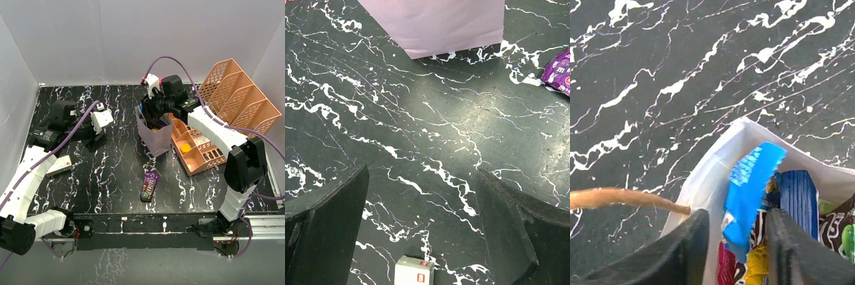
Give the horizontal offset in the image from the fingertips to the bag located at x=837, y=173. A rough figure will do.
Right 5 cm

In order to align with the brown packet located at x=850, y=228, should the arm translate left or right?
Right

